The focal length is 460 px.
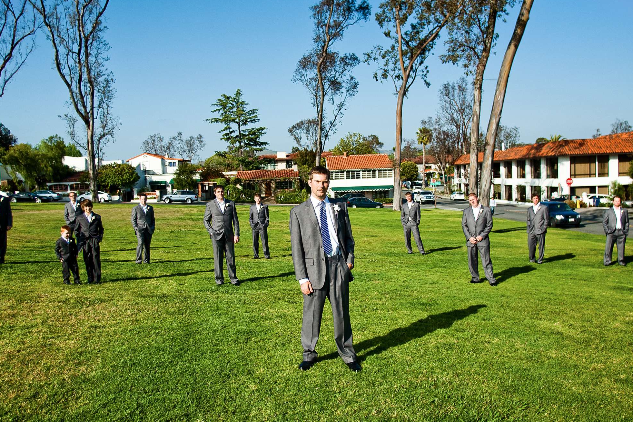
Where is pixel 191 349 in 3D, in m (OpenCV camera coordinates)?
(-1.53, 1.69, 5.54)

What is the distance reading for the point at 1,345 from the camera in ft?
18.0

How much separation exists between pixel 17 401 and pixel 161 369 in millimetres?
1326

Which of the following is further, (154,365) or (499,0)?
(499,0)

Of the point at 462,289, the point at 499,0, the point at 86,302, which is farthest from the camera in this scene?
the point at 499,0

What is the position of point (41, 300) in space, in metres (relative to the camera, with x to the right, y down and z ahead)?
(-4.65, 1.51, 7.61)

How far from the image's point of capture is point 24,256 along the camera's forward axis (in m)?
12.2

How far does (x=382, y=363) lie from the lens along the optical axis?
510cm

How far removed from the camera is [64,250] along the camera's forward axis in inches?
342

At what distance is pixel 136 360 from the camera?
5.20m

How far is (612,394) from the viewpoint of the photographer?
14.5ft

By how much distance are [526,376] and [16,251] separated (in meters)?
13.8

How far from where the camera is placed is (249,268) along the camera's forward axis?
1145cm

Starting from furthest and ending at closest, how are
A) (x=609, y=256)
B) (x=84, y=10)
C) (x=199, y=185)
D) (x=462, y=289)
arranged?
(x=199, y=185) → (x=84, y=10) → (x=609, y=256) → (x=462, y=289)

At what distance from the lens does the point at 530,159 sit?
5594 cm

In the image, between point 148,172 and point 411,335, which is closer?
point 411,335

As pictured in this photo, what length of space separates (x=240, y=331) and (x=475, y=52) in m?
26.1

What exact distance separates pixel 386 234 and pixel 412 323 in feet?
50.4

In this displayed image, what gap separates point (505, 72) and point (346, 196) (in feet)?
111

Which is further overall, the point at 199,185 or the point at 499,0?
the point at 199,185

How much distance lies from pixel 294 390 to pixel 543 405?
2303mm

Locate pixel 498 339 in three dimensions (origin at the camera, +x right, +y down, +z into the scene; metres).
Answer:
(2.35, 1.66, 5.95)

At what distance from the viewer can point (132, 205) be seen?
36406mm
